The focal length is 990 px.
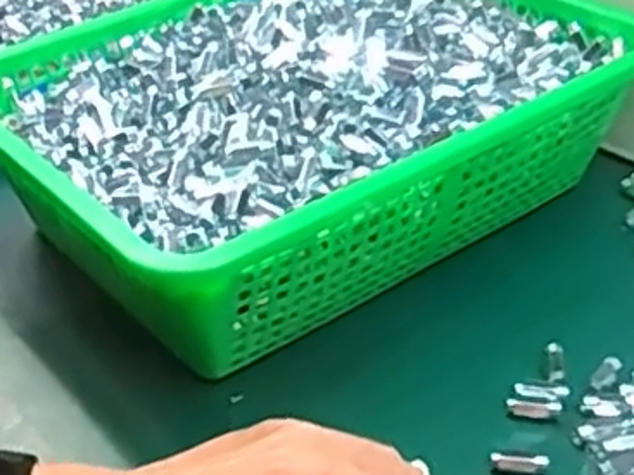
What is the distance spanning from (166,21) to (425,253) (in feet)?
0.847

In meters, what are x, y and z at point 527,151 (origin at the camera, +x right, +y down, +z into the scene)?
(0.125, -0.051, 0.602)

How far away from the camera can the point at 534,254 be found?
0.637 metres

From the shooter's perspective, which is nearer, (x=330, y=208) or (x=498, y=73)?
(x=330, y=208)

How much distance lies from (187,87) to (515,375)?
0.919ft

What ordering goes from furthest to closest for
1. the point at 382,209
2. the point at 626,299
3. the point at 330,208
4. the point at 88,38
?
the point at 88,38 → the point at 626,299 → the point at 382,209 → the point at 330,208

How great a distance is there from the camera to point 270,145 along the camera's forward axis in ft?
1.921

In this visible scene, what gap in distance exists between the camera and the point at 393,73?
2.065 feet

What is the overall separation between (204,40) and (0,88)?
0.463 feet

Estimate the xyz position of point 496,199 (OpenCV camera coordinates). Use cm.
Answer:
(11.0, -2.3, 61.7)

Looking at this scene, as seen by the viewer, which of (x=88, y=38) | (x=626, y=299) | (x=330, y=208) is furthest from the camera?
(x=88, y=38)

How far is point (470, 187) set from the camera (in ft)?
1.915

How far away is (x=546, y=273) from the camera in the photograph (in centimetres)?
62.1

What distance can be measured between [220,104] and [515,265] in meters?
0.212

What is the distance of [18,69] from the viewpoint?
0.661m

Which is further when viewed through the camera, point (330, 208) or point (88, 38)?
point (88, 38)

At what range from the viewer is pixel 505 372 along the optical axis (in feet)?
1.788

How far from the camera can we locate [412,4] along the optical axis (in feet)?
2.300

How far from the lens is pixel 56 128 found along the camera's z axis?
0.632 metres

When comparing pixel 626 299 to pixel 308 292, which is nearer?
pixel 308 292

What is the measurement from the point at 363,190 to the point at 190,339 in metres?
0.123

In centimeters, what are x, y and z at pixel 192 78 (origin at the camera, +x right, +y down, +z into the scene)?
(-8.2, -10.5, 65.3)

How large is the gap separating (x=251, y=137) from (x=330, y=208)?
0.407 ft
